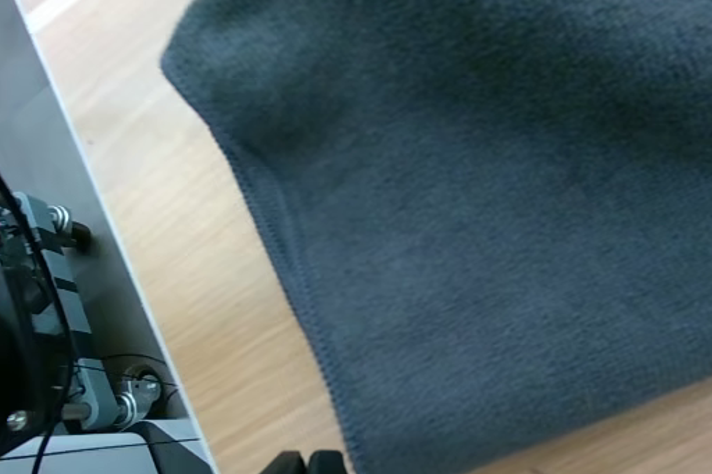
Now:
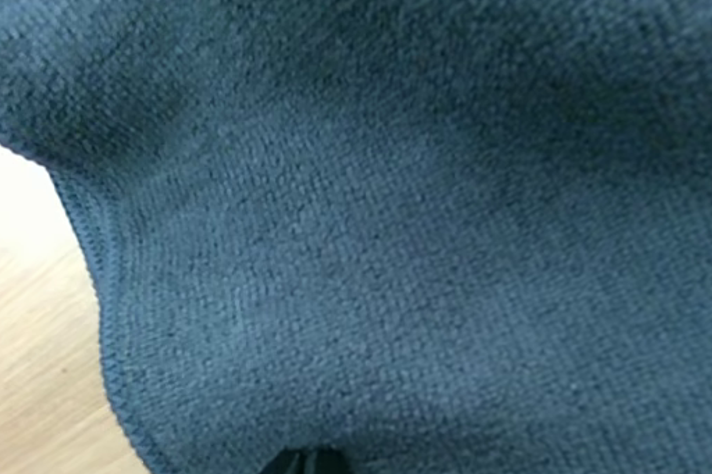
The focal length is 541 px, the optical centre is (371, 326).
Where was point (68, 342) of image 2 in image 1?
[240, 284]
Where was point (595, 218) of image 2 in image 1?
[634, 188]
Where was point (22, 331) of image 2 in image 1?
[201, 277]
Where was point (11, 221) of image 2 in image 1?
[187, 196]
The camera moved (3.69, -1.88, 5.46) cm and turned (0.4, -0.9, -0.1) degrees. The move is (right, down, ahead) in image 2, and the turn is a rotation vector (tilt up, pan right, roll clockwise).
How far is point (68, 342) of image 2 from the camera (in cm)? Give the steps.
Same point in image 1: (240, 284)
Lens distortion: small
With the camera's turn undone = (240, 284) rotated by (-0.4, 0.9, 0.1) degrees = (249, 288)
Shift in x = 249 - 68 = 181 px
Pixels from centre = 249 - 371 = -122 px
Depth = (focal length × move right - pixels from centre × move ahead) / shift = (541 × 3.69 - (-122) × 5.46) / 181 = (1996.29 - (-666.12)) / 181 = 2662.41 / 181 = 14.7 cm
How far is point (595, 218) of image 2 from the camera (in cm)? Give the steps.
Same point in image 1: (634, 188)
Lens distortion: small
With the camera's turn undone = (634, 188) rotated by (-0.4, 0.9, 0.1) degrees = (644, 191)
Shift in x = 644 - 595 = 49 px
Pixels from centre = 644 - 371 = 273 px
Depth = (focal length × move right - pixels from centre × move ahead) / shift = (541 × 3.69 - 273 × 5.46) / 49 = (1996.29 - 1490.58) / 49 = 505.71 / 49 = 10.3 cm
